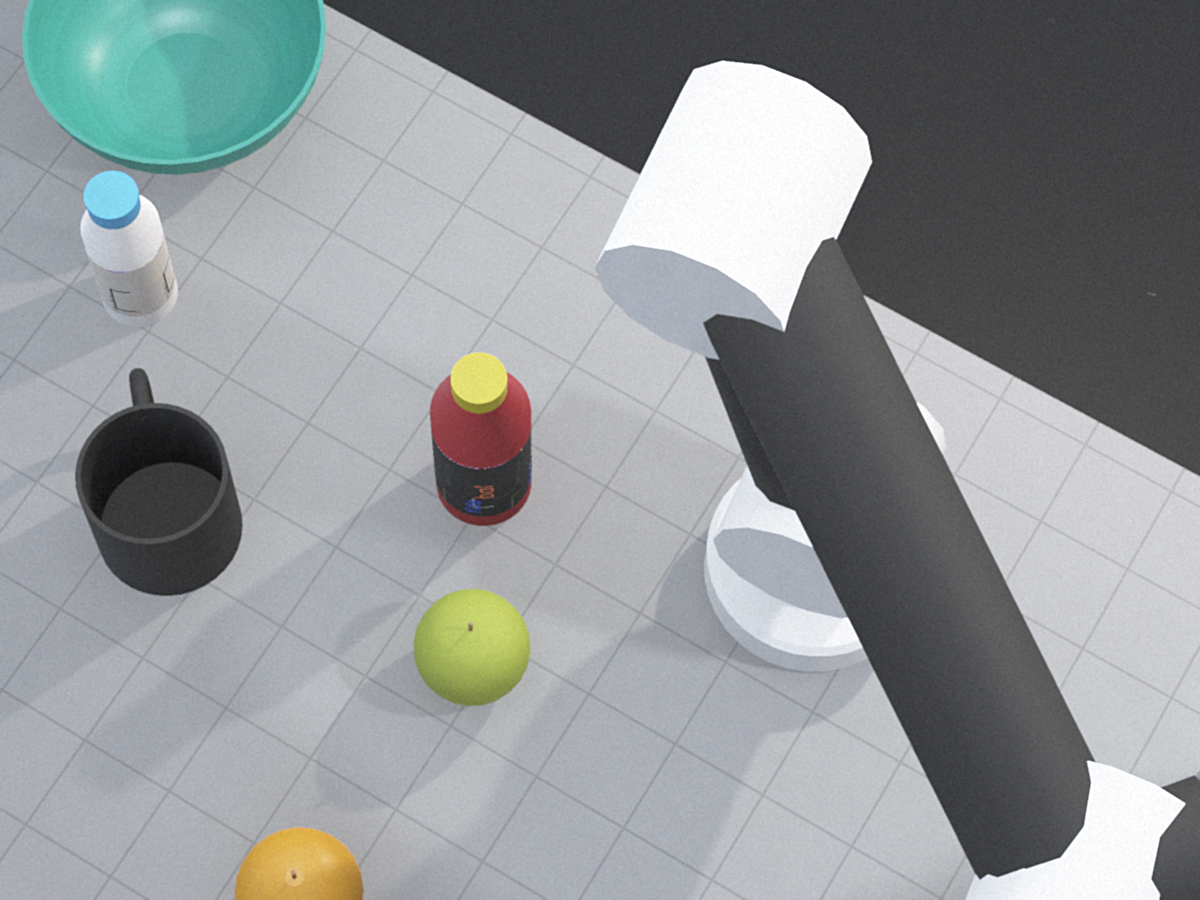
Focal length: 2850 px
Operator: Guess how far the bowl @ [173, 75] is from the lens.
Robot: 1.75 m.
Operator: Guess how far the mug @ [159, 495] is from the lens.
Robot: 1.64 m.
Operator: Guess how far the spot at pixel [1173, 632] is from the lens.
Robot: 1.63 m.
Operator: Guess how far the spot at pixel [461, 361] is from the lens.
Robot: 1.52 m.
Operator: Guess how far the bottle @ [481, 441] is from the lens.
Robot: 1.54 m.
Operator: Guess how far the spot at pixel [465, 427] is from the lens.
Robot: 1.54 m.
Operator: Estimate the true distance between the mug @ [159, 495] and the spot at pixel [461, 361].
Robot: 0.23 m.
